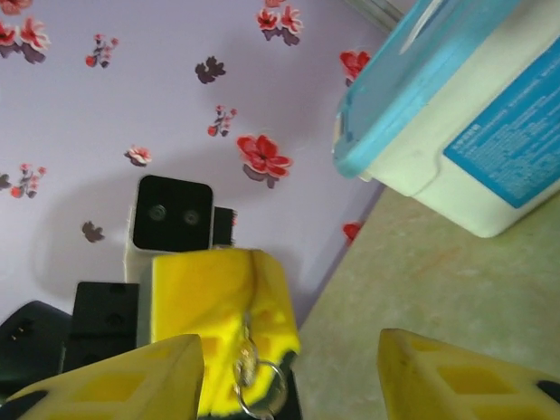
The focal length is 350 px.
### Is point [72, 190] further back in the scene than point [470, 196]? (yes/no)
Yes.

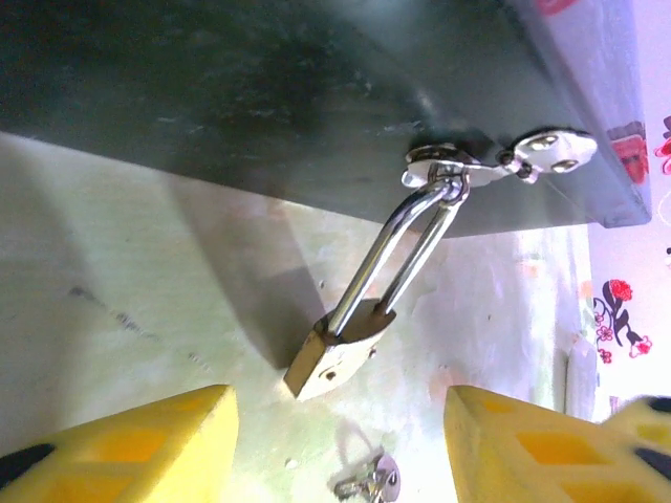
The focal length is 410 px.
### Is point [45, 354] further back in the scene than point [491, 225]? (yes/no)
No.

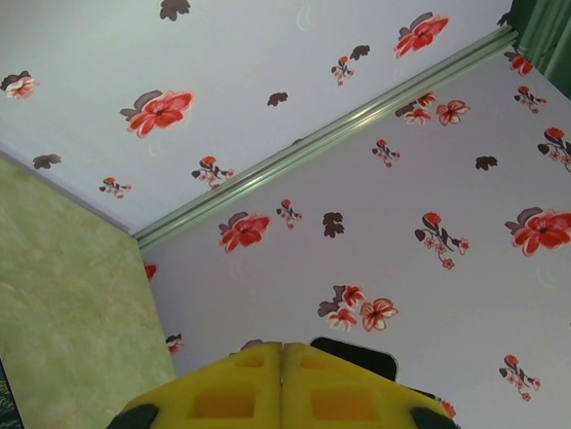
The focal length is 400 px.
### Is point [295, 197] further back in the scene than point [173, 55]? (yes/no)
Yes.

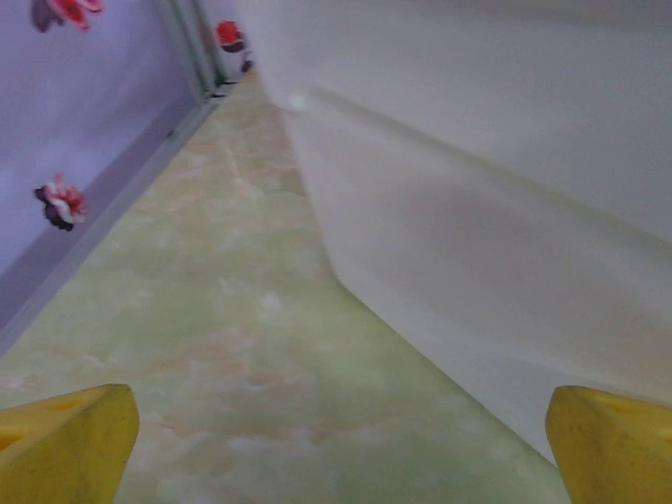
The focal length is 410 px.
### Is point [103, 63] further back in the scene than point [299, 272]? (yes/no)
Yes.

